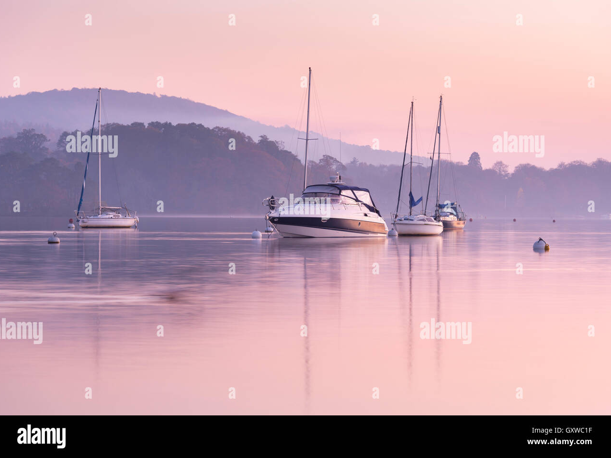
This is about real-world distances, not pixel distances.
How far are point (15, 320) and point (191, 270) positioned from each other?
14435mm

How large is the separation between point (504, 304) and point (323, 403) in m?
11.7

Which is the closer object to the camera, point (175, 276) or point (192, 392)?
point (192, 392)

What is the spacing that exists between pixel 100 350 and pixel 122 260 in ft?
78.1

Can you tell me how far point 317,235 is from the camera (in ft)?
199

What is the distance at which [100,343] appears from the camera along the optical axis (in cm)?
1427

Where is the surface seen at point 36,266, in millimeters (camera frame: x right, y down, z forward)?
(-11072, 1555, 32455)

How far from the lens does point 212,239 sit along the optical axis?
209 ft

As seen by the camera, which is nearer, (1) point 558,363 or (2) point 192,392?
(2) point 192,392

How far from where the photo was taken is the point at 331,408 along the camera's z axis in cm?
1002

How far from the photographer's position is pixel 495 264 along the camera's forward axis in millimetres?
35948

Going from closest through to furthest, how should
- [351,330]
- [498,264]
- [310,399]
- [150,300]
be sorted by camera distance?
[310,399] < [351,330] < [150,300] < [498,264]

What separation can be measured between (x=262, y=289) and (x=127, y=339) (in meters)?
9.52

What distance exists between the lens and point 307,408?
10.0m

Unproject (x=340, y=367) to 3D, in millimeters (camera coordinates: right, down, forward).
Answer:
(553, 2183, 12415)

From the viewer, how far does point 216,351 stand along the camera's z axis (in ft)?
44.7

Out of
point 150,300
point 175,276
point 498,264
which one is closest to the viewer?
point 150,300

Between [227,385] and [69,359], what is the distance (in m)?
3.23

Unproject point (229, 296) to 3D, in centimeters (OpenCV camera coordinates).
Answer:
(-211, 189, 2193)

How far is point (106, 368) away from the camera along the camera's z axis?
1215 cm

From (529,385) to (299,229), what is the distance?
163 ft

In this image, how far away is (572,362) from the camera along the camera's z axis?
517 inches

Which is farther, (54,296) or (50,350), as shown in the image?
(54,296)
